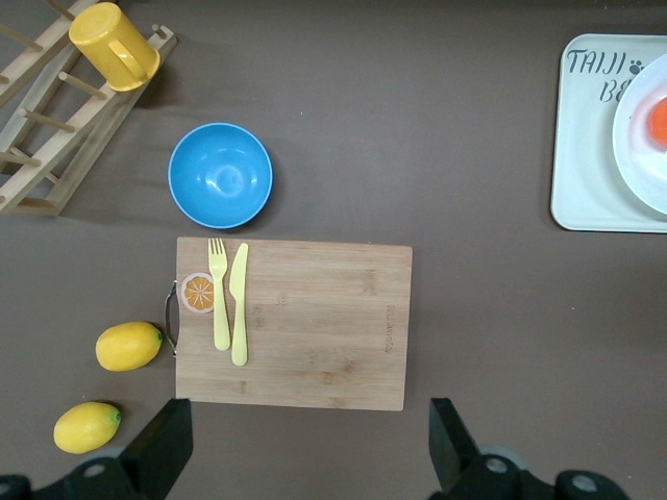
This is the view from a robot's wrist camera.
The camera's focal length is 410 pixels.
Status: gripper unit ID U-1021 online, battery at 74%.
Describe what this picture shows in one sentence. A grey tabletop seen from above holds a wooden cutting board with a fork and knife, a blue bowl, two lemons, a yellow mug on a wooden rack, and a white tray with a plate, with black gripper parts at the bottom edge.
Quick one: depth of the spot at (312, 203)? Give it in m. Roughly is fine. 0.57 m
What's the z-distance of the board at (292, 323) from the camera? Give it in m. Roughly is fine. 0.57 m
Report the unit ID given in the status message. U-1021
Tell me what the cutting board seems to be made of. It seems to be made of wood.
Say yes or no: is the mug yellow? Yes, it is yellow.
